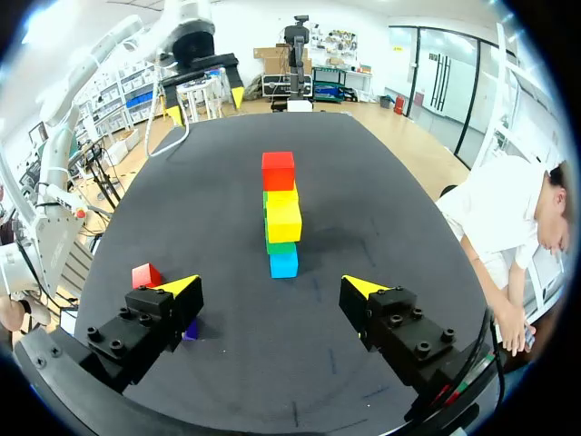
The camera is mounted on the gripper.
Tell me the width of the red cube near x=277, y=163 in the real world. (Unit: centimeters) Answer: Around 3.0 cm
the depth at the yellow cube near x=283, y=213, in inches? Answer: Around 6.9 in
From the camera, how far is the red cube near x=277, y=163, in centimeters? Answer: Around 17.9 cm
